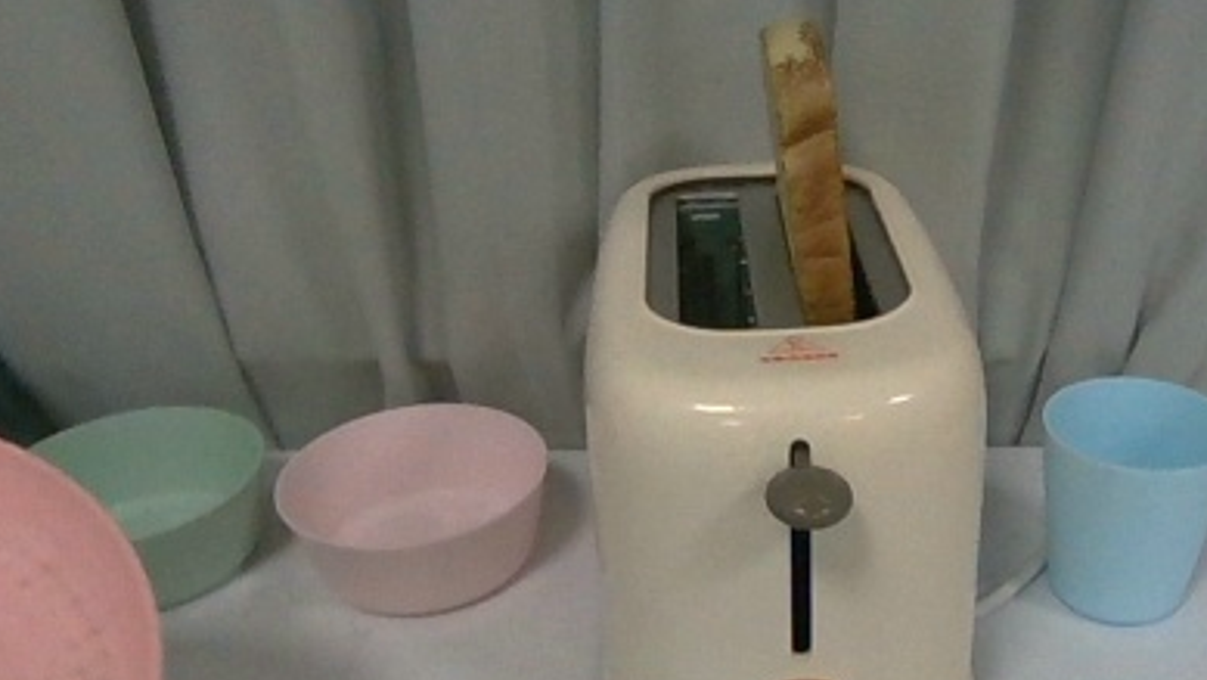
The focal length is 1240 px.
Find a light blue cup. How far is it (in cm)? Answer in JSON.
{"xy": [1143, 436], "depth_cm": 51.8}
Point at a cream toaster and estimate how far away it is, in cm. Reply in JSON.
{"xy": [783, 467], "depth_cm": 35.8}
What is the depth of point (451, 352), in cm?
58.8
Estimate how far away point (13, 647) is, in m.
0.326
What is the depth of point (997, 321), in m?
0.574
